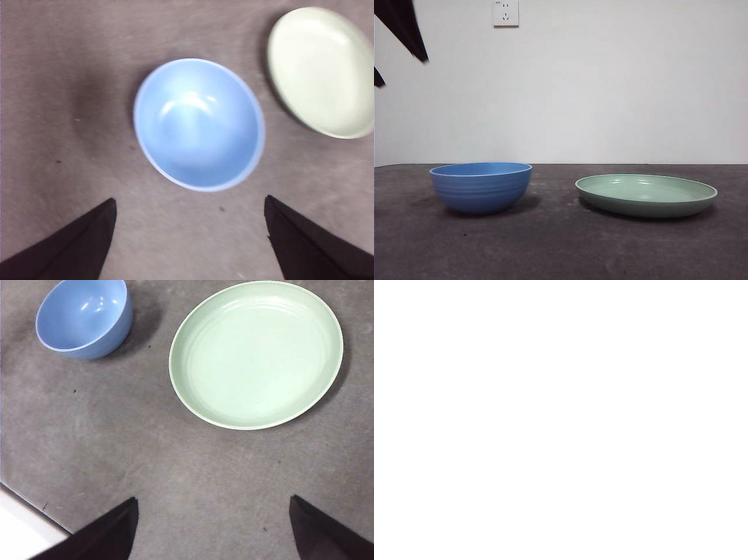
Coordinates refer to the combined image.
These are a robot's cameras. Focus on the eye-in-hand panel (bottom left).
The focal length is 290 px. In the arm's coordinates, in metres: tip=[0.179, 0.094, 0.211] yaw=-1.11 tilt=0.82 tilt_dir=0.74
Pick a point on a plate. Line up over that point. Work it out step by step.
Plate: at (255, 353)
Spot straight below the gripper: (265, 540)
Offset right in the picture: about 0.002 m
Offset up in the picture: about 0.219 m
Picture right, in the arm's axes = (cos(yaw), sin(yaw)) = (cos(-1.11), sin(-1.11)) = (0.445, -0.896)
Picture up, in the arm's axes = (-sin(yaw), cos(yaw)) = (0.896, 0.445)
Move = offset right * picture right + offset up * picture up = 0.002 * (0.445, -0.896) + 0.219 * (0.896, 0.445) = (0.197, 0.096) m
Goal = tip + move = (0.179, 0.094) + (0.197, 0.096) = (0.376, 0.190) m
Distance to move = sqrt(0.197^2 + 0.096^2) = 0.219 m
Already lined up (within 0.02 m)? 0.219 >= 0.02, so no
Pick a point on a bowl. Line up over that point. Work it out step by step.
Bowl: at (85, 317)
Spot straight below the gripper: (265, 540)
Offset right in the picture: about -0.250 m
Offset up in the picture: about 0.320 m
Picture right, in the arm's axes = (cos(yaw), sin(yaw)) = (cos(-1.11), sin(-1.11)) = (0.445, -0.896)
Picture up, in the arm's axes = (-sin(yaw), cos(yaw)) = (0.896, 0.445)
Move = offset right * picture right + offset up * picture up = -0.250 * (0.445, -0.896) + 0.320 * (0.896, 0.445) = (0.175, 0.366) m
Goal = tip + move = (0.179, 0.094) + (0.175, 0.366) = (0.354, 0.460) m
Distance to move = sqrt(0.175^2 + 0.366^2) = 0.406 m
Already lined up (within 0.02 m)? 0.406 >= 0.02, so no
